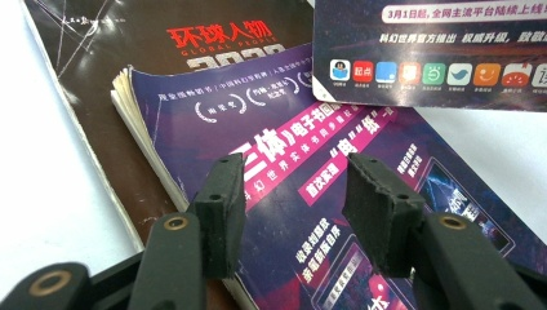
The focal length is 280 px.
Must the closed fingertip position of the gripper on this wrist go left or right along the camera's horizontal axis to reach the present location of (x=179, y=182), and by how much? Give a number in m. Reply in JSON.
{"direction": "left", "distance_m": 0.047}

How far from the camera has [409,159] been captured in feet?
0.60

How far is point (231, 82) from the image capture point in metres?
0.16

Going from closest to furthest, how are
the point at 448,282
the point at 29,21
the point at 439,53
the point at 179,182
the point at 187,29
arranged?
the point at 448,282
the point at 179,182
the point at 29,21
the point at 439,53
the point at 187,29

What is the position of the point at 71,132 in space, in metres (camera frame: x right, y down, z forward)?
(-0.094, -0.011, 0.129)

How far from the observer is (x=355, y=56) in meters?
0.17

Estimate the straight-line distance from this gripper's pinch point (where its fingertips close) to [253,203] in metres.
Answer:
0.03

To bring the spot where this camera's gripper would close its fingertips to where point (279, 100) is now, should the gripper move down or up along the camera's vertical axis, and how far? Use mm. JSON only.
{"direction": "up", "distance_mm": 41}

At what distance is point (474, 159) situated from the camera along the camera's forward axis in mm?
234

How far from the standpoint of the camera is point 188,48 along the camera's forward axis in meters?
0.18

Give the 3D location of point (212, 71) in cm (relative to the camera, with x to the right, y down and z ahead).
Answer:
(-3.5, -4.7, 15.9)

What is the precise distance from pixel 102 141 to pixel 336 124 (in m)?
0.13

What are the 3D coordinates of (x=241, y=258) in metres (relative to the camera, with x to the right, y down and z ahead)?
(-0.012, 0.040, 0.109)

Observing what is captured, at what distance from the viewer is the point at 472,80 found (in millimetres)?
165

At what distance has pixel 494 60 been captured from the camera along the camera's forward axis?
15.8cm

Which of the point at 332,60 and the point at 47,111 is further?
the point at 332,60

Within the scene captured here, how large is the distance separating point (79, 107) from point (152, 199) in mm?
56

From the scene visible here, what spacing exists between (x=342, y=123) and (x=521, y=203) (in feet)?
0.57

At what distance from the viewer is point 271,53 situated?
204 millimetres

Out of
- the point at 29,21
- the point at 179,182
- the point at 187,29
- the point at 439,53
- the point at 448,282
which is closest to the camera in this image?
the point at 448,282

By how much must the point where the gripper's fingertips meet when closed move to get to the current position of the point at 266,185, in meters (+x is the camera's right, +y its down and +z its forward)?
(-0.013, 0.007, 0.020)

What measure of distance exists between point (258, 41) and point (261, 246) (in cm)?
15.0

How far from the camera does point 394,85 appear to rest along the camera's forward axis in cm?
17.7

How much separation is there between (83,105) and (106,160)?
32mm

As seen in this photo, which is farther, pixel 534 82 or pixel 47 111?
pixel 534 82

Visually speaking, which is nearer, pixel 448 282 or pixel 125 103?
pixel 448 282

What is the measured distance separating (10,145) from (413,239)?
0.15 metres
